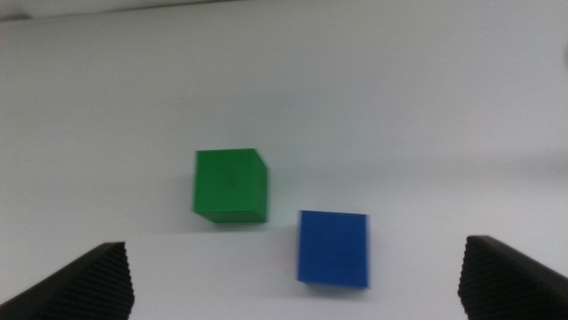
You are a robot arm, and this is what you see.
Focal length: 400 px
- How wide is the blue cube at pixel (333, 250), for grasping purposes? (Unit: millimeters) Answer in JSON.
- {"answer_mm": 48}
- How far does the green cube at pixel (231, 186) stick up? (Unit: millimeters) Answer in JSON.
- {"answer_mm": 51}
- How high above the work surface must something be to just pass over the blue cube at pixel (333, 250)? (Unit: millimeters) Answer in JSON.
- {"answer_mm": 52}
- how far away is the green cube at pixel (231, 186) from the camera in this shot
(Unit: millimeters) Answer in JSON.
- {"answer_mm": 316}
